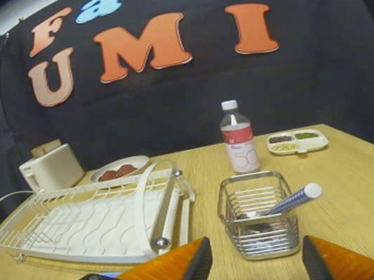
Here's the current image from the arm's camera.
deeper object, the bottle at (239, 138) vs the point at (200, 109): the point at (200, 109)
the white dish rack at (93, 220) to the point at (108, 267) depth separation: 15.3 centimeters
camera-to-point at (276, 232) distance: 22.1 centimeters
